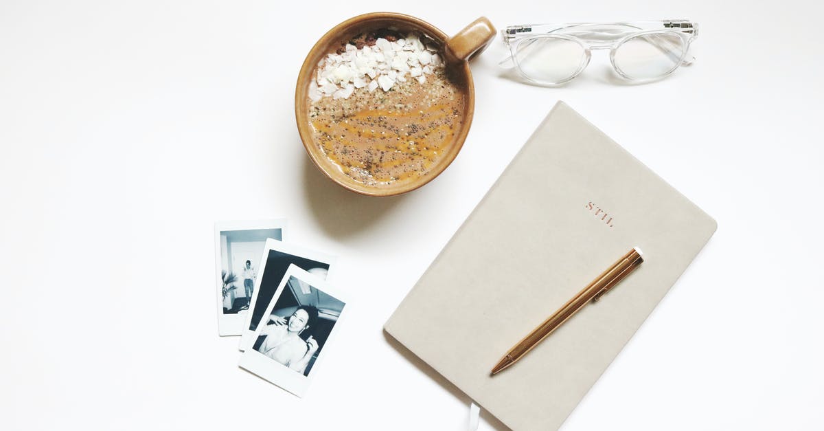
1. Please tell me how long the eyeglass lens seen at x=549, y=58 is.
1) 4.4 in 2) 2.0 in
2
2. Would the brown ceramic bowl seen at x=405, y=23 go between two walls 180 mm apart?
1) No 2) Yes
2
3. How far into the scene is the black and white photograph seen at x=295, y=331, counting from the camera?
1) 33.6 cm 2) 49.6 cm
2
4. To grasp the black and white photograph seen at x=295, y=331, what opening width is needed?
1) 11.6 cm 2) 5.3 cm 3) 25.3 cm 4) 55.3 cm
2
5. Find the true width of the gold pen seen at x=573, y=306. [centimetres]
0.9 cm
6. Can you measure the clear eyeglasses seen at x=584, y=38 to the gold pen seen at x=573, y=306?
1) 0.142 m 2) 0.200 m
2
